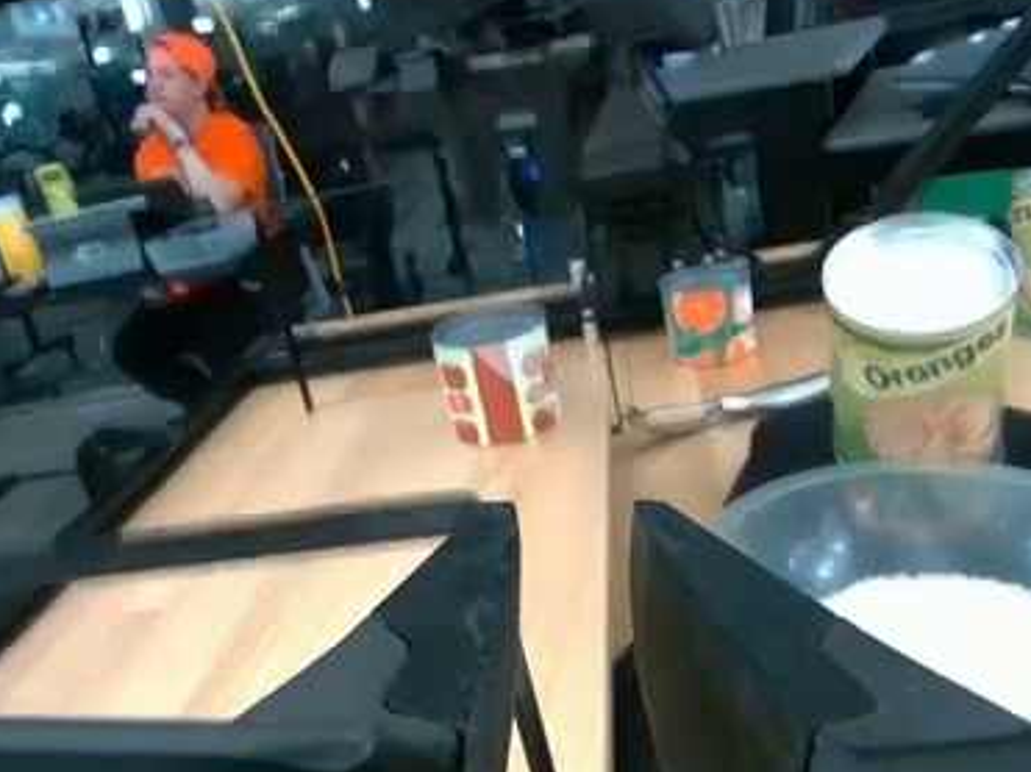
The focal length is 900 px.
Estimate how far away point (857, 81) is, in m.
1.07
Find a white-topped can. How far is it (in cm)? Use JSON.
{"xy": [926, 270], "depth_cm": 33.2}
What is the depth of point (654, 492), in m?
0.49
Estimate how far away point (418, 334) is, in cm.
82.5
